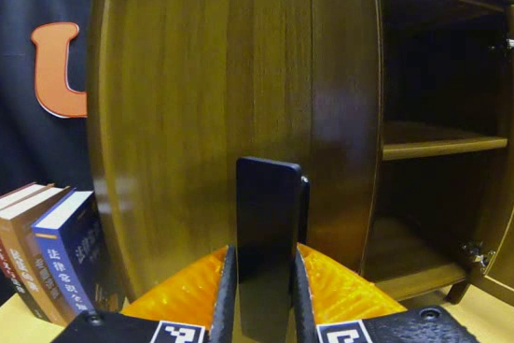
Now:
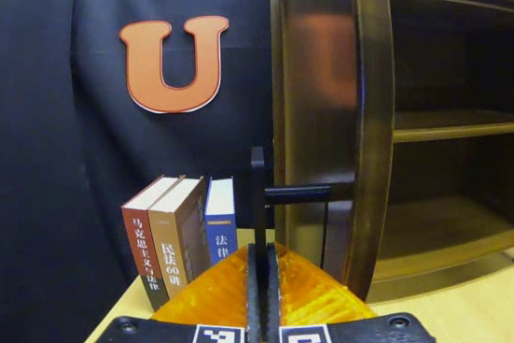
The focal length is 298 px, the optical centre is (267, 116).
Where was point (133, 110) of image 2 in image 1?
[40, 114]
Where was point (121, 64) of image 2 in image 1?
[31, 66]
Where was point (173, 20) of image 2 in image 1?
[82, 21]
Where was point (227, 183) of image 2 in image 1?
[83, 195]
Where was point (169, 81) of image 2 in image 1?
[73, 85]
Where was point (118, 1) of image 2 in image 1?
[34, 2]
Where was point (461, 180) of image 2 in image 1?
[385, 201]
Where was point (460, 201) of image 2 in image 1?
[381, 225]
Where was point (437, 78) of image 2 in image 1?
hidden
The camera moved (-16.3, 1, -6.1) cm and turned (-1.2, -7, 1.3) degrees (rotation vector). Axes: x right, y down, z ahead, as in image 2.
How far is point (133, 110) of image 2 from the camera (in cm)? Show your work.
Match in image 1: (40, 114)
Lens distortion: too large to triangulate
Depth ~ 75.9 cm
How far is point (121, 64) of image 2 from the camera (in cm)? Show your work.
Match in image 1: (31, 66)
Lens distortion: too large to triangulate
Depth ~ 74.2 cm
